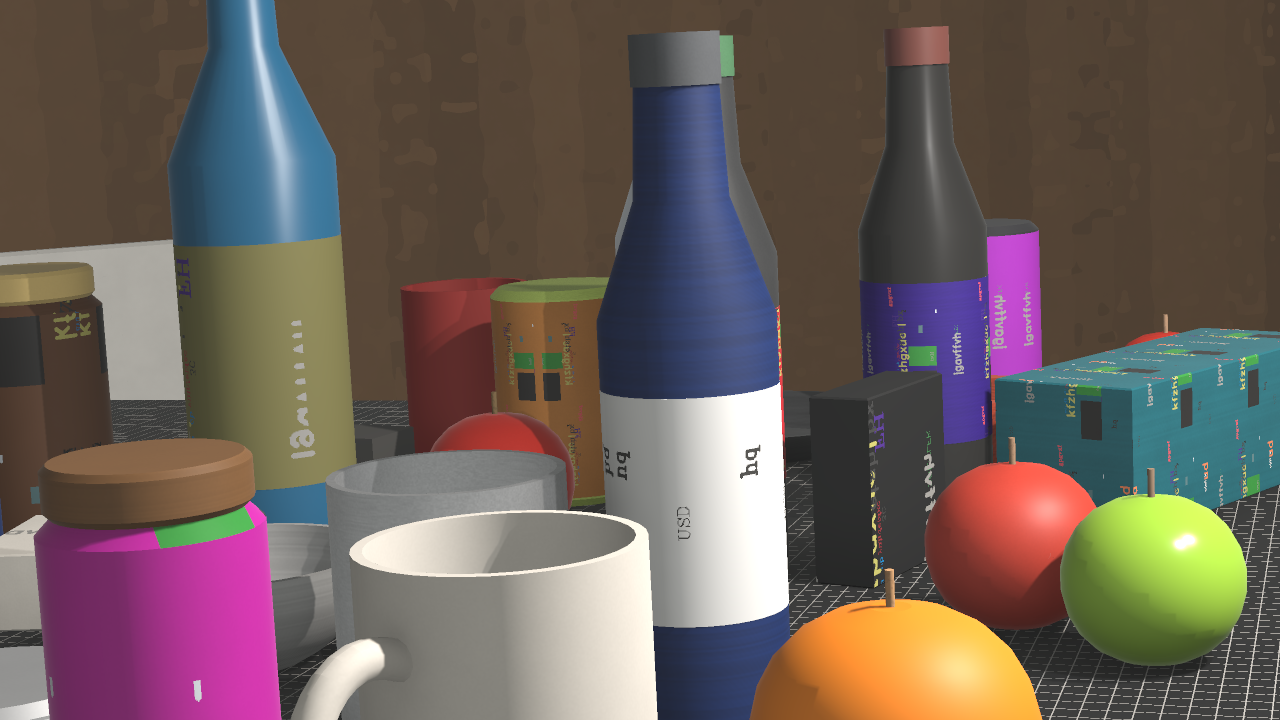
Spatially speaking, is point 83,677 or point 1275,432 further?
point 1275,432

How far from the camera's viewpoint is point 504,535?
56.9cm

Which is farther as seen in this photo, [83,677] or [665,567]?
[665,567]

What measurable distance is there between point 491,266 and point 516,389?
2.984 meters

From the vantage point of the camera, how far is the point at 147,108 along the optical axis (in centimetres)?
380.6

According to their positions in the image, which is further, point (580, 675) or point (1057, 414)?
point (1057, 414)

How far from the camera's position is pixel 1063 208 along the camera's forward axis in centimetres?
454.6

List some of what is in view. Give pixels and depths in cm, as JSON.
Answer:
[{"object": "jar", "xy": [156, 584], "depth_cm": 58.6}, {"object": "box", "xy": [1154, 417], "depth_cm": 98.4}]

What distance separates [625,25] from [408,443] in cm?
305.6

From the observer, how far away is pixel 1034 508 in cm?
81.1

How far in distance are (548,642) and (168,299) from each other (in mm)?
2626

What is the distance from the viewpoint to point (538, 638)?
1.649 ft

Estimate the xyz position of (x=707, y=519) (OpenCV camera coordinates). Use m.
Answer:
(0.022, 0.051, 0.706)

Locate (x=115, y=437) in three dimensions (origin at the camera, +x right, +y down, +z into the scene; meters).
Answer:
(-0.335, 0.049, 1.399)

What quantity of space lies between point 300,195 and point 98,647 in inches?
16.31

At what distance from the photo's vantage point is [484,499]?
2.297 ft

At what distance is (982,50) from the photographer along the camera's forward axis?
174.46 inches

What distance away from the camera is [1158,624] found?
0.755 metres
